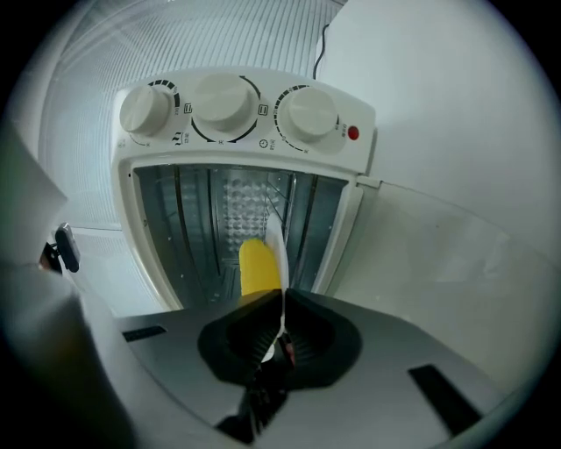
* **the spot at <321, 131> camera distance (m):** 0.080
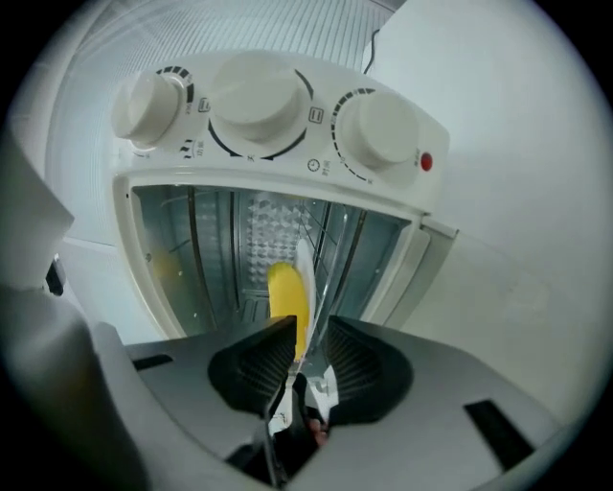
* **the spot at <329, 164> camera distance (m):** 0.065
